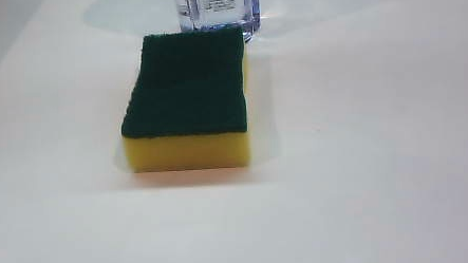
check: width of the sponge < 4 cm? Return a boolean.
false
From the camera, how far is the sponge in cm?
approximately 26.1 cm
